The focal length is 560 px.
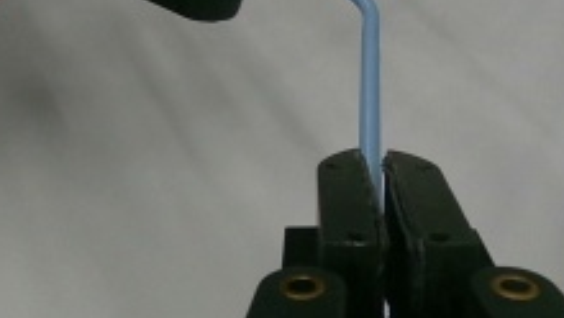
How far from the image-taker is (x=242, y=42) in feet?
0.811

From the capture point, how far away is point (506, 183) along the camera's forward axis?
7.44 inches

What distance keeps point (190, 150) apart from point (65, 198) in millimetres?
52

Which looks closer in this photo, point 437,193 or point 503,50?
point 437,193

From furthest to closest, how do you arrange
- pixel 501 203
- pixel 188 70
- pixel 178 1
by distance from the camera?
pixel 188 70 > pixel 501 203 > pixel 178 1

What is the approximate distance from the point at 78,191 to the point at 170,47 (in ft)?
0.247

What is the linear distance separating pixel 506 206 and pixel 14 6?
0.828ft

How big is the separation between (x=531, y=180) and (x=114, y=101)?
0.560 ft

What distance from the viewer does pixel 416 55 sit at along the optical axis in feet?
0.737

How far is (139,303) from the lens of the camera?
0.637 feet

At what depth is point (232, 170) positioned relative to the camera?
214 mm

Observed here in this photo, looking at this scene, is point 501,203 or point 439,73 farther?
point 439,73

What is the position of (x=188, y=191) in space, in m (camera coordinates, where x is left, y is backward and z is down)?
(0.035, -0.213, 0.012)

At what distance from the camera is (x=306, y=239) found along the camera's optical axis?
0.086 m

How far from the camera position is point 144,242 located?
206mm

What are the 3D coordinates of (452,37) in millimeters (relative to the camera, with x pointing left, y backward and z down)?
(-71, -226, -50)

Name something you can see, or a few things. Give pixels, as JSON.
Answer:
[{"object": "hanger", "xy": [370, 75]}]

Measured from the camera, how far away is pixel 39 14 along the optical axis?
0.282 meters
